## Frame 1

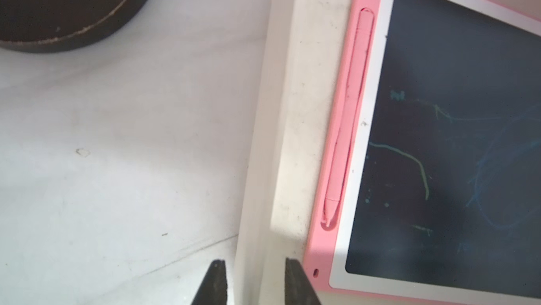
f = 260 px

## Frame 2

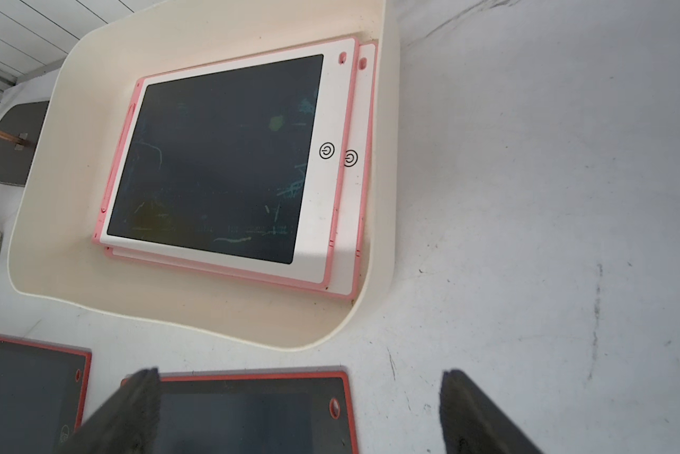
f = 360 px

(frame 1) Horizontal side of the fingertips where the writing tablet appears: right
